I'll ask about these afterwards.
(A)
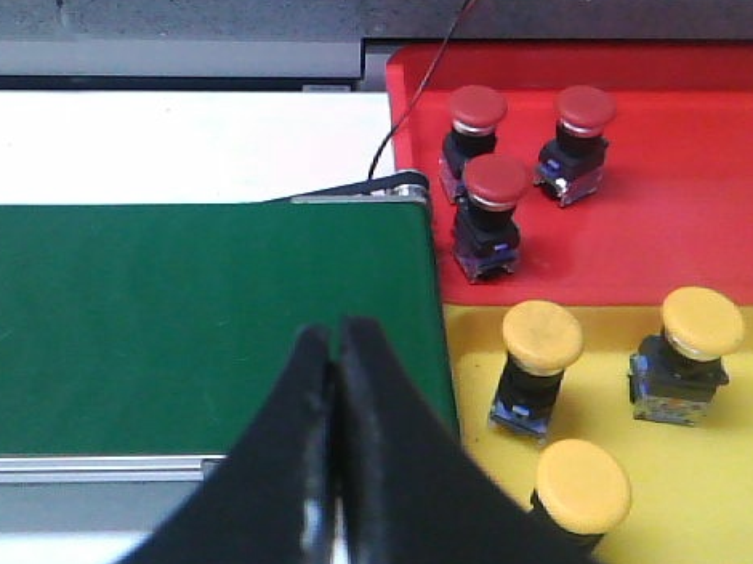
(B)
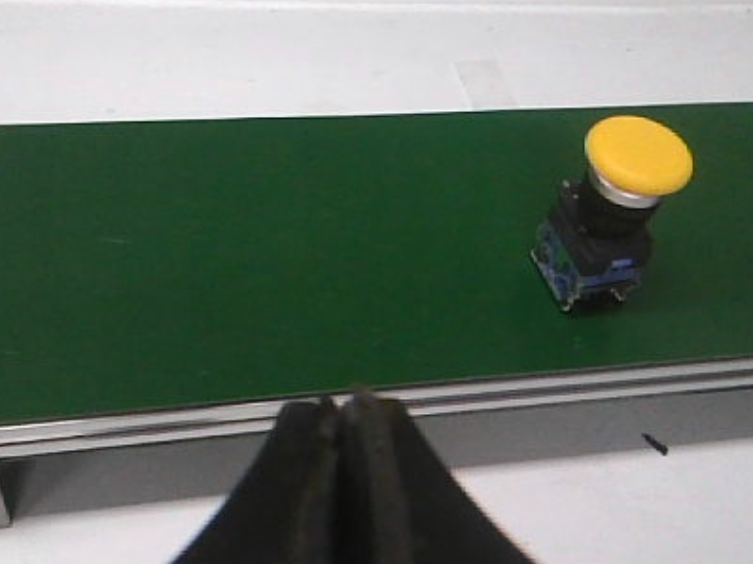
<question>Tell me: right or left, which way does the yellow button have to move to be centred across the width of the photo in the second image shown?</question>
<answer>Left</answer>
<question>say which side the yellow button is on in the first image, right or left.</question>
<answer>Right</answer>
